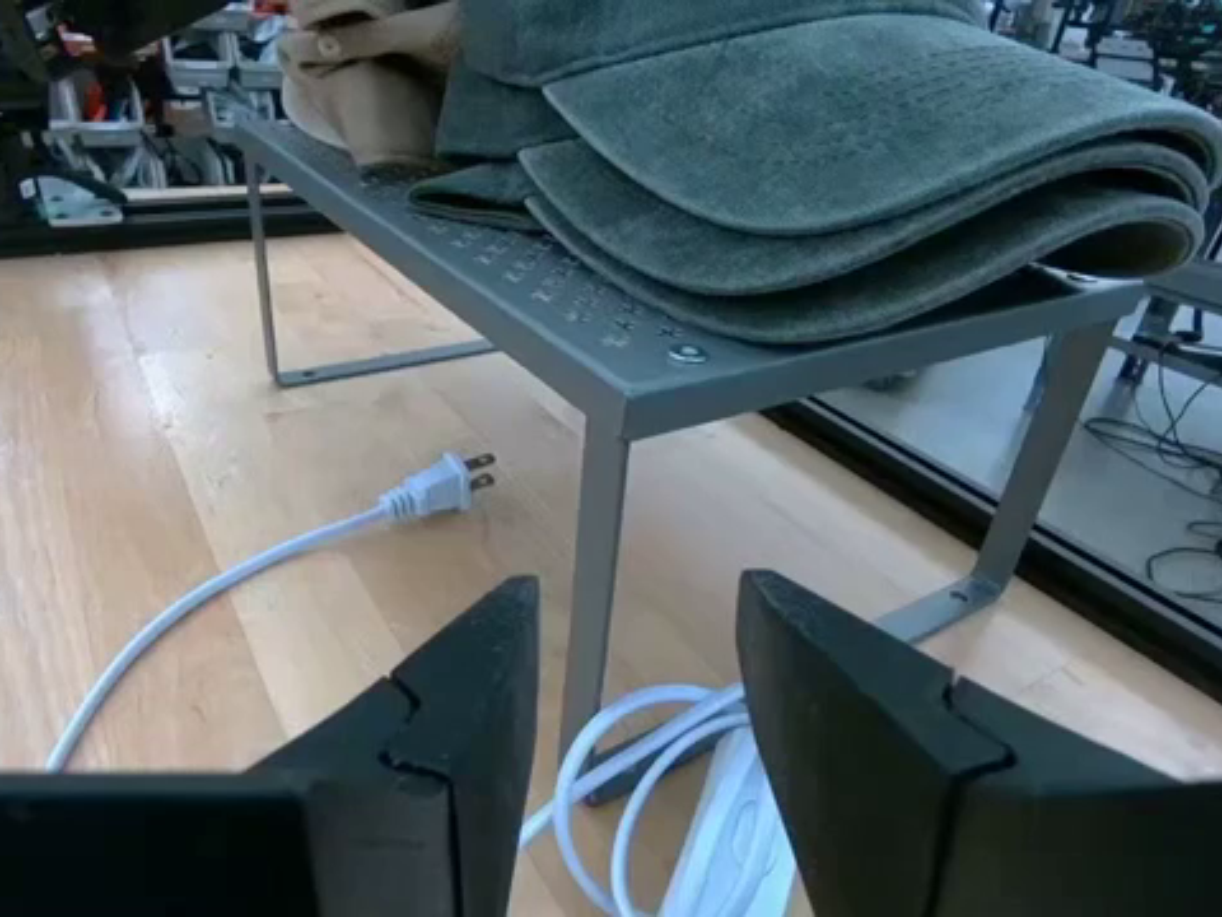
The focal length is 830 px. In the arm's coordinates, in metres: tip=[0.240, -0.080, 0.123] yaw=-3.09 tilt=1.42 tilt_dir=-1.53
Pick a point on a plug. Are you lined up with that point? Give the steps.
Plug: pixel (436, 492)
Spot straight below the gripper: below the image
Error right in the image ≈ -0.057 m
Error up in the image ≈ 0.219 m
Image right, in the arm's axes = (cos(yaw), sin(yaw)) = (cos(-3.09), sin(-3.09)) = (-0.999, -0.052)
Image up, in the arm's axes = (-sin(yaw), cos(yaw)) = (0.052, -0.999)
Move = error right · image right + error up · image up = -0.057 · (-0.999, -0.052) + 0.219 · (0.052, -0.999) = (0.068, -0.216) m
Target = tip + move = (0.240, -0.080) + (0.068, -0.216) = (0.308, -0.296) m
Length of the move = √(0.068² + (-0.216)²) = 0.226 m
Lined up (within 0.02 m)? 0.226 ≥ 0.02, so no
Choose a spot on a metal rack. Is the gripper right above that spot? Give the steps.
Metal rack: pixel (658, 378)
Spot straight below the gripper: below the image
Error right in the image ≈ 0.012 m
Error up in the image ≈ 0.082 m
Image right, in the arm's axes = (cos(yaw), sin(yaw)) = (cos(-3.09), sin(-3.09)) = (-0.999, -0.052)
Image up, in the arm's axes = (-sin(yaw), cos(yaw)) = (0.052, -0.999)
Move = error right · image right + error up · image up = 0.012 · (-0.999, -0.052) + 0.082 · (0.052, -0.999) = (-0.008, -0.083) m
Target = tip + move = (0.240, -0.080) + (-0.008, -0.083) = (0.232, -0.163) m
Length of the move = √((-0.008)² + (-0.083)²) = 0.083 m
Lined up (within 0.02 m)? 0.083 ≥ 0.02, so no
